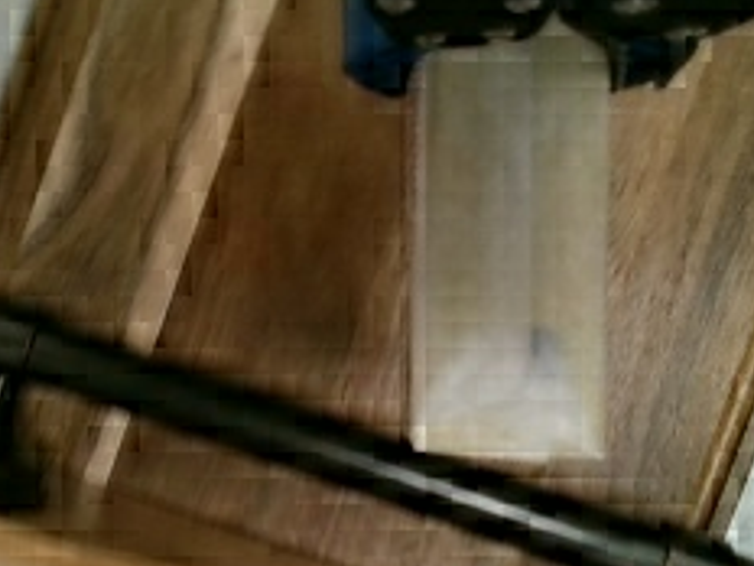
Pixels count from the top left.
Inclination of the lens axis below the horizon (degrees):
87 degrees
